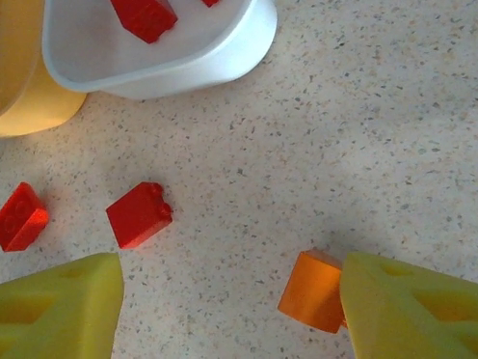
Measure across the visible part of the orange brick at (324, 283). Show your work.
True size ≈ 3.3 cm
Edges: (307, 324), (334, 260)
Size in the image = √((334 − 307)² + (324 − 260)²) = 69 px
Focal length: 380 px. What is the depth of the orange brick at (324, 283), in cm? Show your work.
Depth = focal length × true size ÷ size in the image = 380 × 3.3 ÷ 69 = 18.2 cm
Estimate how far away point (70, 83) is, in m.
0.240
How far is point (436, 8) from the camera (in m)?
0.214
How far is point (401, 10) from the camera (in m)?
0.222
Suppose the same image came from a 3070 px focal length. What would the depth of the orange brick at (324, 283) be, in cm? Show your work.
Depth = focal length × true size ÷ size in the image = 3070 × 3.3 ÷ 69 = 146.8 cm
